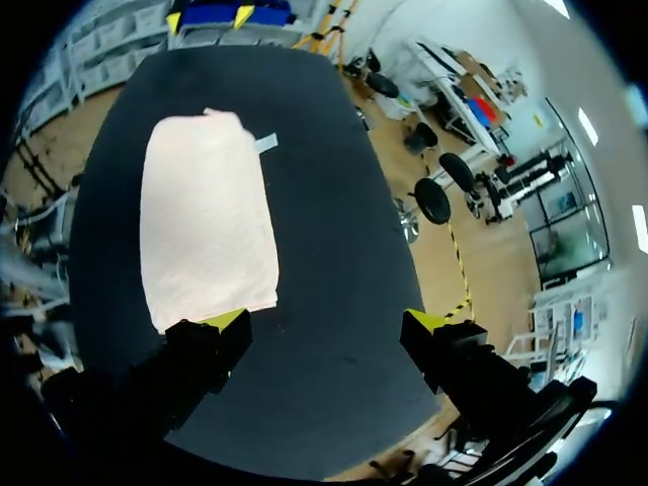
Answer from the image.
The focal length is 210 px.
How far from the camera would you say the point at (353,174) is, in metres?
0.435
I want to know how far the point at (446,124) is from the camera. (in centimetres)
216.2
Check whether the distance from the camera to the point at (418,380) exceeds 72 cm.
No.
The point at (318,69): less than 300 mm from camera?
No.
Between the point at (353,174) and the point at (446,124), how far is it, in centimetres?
264.9
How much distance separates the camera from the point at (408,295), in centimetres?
39.4
